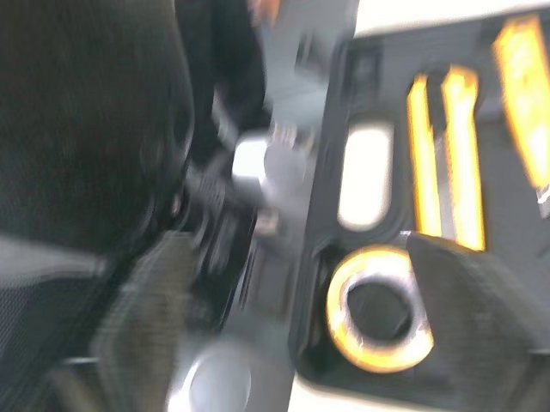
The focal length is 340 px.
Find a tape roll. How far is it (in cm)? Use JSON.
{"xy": [382, 265], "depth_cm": 15.9}
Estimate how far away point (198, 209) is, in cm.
27.9
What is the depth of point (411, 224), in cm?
16.8
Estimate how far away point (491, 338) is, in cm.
6.3
